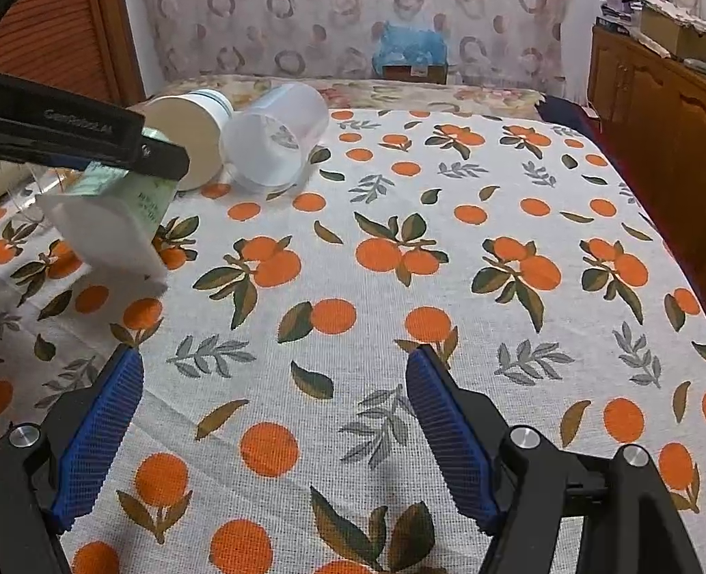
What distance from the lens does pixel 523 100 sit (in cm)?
124.1

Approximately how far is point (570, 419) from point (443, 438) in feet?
0.28

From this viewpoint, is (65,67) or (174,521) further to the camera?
(65,67)

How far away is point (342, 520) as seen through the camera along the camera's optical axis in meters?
0.12

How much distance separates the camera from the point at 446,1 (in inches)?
65.57

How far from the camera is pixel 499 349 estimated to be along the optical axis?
0.578ft

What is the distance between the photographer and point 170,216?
25.5cm

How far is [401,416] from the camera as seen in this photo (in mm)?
154

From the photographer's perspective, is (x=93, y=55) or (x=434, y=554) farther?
(x=93, y=55)

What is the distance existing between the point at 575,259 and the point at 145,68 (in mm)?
2469

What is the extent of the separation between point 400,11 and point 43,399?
2.14 meters

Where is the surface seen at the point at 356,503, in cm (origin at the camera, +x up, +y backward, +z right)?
(-7.2, -12.8, 0.4)

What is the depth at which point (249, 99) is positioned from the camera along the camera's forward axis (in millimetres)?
1234

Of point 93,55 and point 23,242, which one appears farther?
point 93,55

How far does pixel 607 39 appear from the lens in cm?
151.2

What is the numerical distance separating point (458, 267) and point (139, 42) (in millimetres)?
2418

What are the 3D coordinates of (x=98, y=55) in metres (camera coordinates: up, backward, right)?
(0.758, -1.045, -0.813)

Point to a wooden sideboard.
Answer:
[700, 144]
